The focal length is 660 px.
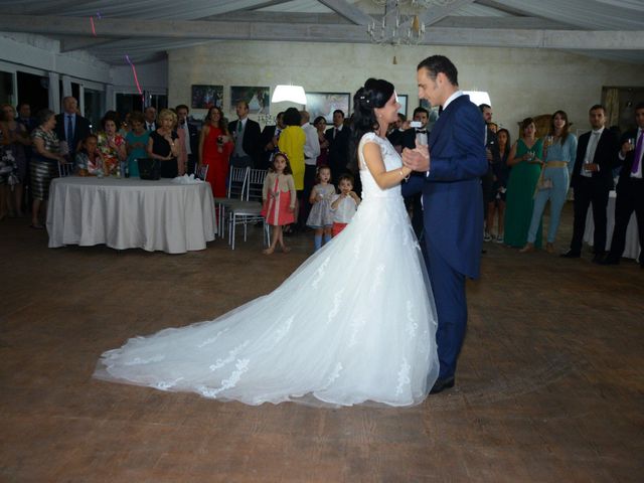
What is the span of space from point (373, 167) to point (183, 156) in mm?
5706

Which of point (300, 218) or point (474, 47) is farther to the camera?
point (474, 47)

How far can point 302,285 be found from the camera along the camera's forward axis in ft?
10.9

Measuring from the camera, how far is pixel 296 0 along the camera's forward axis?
12.8 m

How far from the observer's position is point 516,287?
573cm

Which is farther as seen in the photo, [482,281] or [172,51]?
[172,51]

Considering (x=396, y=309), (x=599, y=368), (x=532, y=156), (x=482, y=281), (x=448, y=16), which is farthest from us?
(x=448, y=16)

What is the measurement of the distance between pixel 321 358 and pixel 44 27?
382 inches

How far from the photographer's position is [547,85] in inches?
580

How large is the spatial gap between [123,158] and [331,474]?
581 centimetres

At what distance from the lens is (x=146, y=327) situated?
4105mm

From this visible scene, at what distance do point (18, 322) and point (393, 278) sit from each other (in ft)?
8.11

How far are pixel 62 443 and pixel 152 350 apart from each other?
3.08ft

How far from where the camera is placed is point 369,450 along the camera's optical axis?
254cm

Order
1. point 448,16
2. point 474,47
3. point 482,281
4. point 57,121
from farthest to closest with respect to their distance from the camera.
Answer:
point 474,47, point 448,16, point 57,121, point 482,281

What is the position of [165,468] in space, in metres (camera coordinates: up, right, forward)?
(-0.81, -0.56, 2.35)

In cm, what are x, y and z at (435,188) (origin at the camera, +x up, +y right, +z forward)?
(24, 51, 295)

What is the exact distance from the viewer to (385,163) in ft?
10.5

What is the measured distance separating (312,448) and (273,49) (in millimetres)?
13009

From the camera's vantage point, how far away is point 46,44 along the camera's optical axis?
12820 millimetres

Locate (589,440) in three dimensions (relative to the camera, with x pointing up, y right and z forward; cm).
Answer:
(-82, 110, 271)

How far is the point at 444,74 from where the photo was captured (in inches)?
114

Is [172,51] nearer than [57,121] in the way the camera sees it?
No
